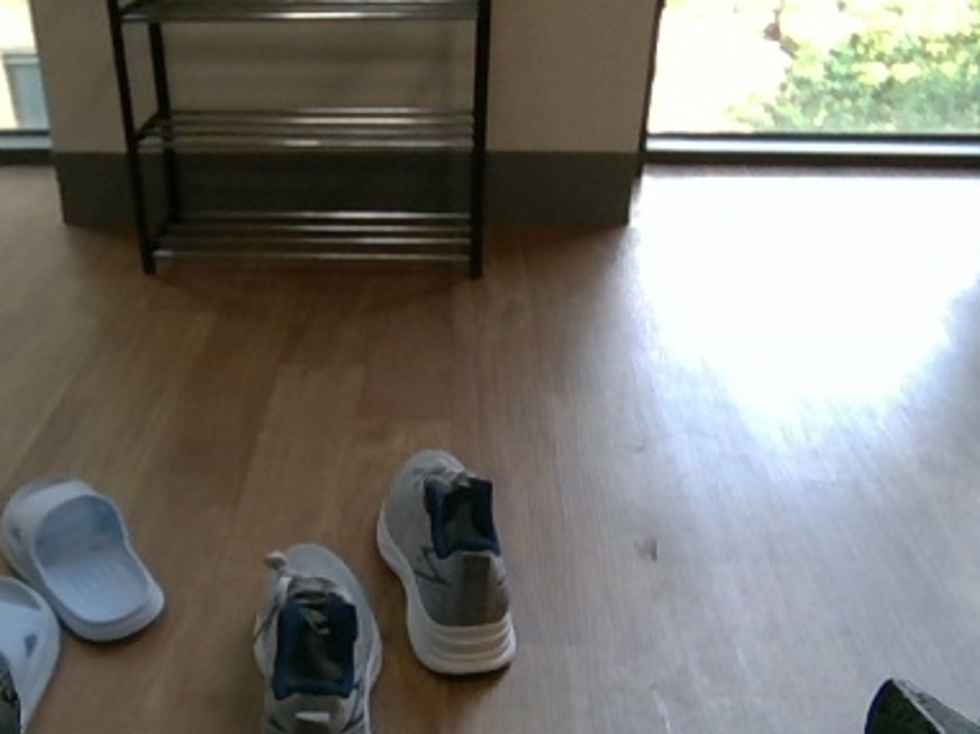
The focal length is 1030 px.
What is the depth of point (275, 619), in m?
0.74
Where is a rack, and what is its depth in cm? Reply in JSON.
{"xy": [173, 137], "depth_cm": 164.5}
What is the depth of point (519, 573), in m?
0.93
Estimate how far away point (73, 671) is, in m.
0.83
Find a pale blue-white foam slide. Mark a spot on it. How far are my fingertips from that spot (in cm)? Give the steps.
Where the fingertips would meet: pixel (439, 706), depth: about 10.0 cm
Pale blue-white foam slide: pixel (65, 540), depth: about 89.4 cm
Forward = object depth - fingertip depth = 89.4 - 10.0 = 79.4 cm
Right of the fingertips: about -26.5 cm
Down from the fingertips: about 3.3 cm
Total distance = sqrt(forward^2 + right^2 + down^2) = sqrt(79.4^2 + (-26.5)^2 + 3.3^2) = 83.8 cm
